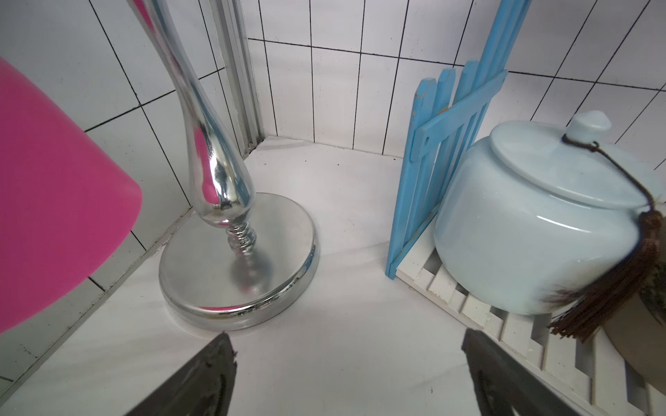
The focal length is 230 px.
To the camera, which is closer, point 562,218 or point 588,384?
point 562,218

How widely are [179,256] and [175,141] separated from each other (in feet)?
0.565

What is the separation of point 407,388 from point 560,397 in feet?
0.372

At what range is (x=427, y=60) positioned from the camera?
31.8 cm

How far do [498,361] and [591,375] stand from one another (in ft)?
0.639

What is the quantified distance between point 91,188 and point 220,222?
0.088 m

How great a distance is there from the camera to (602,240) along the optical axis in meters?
0.136

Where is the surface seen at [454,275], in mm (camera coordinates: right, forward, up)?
(101, 215, -58)

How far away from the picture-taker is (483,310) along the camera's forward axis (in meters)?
0.210

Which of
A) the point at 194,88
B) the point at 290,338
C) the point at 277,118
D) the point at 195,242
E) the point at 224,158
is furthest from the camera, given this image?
the point at 277,118

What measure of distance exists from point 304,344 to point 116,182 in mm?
157

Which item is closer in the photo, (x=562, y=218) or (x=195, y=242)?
(x=562, y=218)

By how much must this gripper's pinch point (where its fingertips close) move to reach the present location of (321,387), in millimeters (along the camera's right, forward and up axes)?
(-17, 73, -70)

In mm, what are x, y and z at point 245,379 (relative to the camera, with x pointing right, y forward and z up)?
(-71, 168, -116)

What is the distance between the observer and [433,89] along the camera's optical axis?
0.144 m

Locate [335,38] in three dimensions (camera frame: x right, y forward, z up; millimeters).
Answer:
(-12, 332, 227)

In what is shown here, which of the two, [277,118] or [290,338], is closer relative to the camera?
[290,338]

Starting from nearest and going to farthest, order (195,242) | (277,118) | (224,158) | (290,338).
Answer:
(224,158), (290,338), (195,242), (277,118)

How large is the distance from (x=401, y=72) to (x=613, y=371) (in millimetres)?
362

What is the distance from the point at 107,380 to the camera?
16.2cm

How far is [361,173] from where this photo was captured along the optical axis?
0.355 meters

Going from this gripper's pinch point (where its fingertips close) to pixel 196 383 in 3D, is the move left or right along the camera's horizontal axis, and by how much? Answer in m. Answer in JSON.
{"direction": "left", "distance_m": 0.047}

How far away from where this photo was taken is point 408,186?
0.181m

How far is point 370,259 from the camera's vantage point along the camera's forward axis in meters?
0.245

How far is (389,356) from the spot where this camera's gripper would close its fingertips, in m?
0.111

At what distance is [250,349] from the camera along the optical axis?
0.596 ft

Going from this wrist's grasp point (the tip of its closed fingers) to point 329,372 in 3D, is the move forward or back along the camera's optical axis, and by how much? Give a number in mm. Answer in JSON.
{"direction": "forward", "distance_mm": 79}
